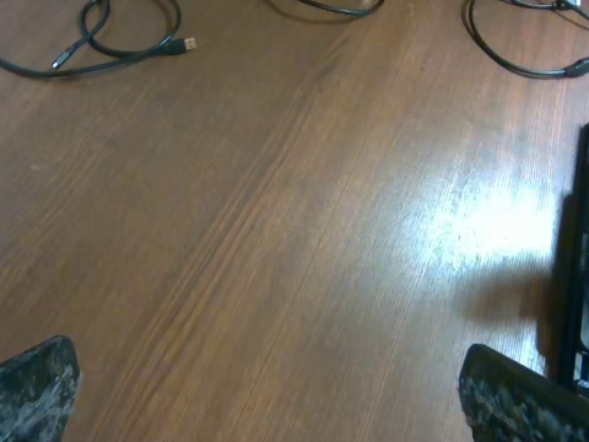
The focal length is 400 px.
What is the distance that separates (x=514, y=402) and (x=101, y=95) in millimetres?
480

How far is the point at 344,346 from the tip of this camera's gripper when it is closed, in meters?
0.29

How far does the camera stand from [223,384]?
339 mm

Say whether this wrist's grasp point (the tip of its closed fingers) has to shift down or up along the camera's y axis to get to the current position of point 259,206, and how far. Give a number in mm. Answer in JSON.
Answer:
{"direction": "up", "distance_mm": 48}

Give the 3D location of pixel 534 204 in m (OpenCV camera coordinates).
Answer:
(0.271, -0.019, 0.460)

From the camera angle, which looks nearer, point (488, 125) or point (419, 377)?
point (419, 377)

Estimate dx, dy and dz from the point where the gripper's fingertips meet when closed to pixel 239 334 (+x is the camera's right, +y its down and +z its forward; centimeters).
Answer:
(-4.4, 6.8, 26.2)

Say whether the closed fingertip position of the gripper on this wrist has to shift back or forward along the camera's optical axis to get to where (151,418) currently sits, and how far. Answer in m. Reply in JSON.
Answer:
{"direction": "forward", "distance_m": 0.226}

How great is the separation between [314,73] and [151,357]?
1.214 ft

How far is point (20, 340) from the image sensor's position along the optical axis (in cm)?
32.9

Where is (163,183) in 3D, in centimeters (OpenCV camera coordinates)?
(-13.5, -3.9, 40.6)

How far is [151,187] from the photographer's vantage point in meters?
0.40

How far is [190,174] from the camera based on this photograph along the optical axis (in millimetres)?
414

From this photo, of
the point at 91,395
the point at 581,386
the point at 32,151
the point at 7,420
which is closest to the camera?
the point at 7,420

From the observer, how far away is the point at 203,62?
0.48 meters

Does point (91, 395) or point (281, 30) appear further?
point (281, 30)

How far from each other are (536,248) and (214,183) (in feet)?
1.16

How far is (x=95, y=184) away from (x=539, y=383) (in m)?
0.41

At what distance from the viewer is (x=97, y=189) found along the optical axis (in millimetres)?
394

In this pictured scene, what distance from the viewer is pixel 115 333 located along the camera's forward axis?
0.34 meters

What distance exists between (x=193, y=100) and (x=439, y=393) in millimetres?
395

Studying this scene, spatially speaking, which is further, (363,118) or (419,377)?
(363,118)

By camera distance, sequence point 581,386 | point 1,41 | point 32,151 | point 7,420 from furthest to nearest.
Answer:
point 1,41 > point 32,151 > point 581,386 > point 7,420

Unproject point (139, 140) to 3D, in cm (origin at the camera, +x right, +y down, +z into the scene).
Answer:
(-16.8, -8.7, 42.3)

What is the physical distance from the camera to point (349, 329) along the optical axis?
37.4 centimetres

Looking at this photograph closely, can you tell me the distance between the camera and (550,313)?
16.11 inches

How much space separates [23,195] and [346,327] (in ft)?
1.12
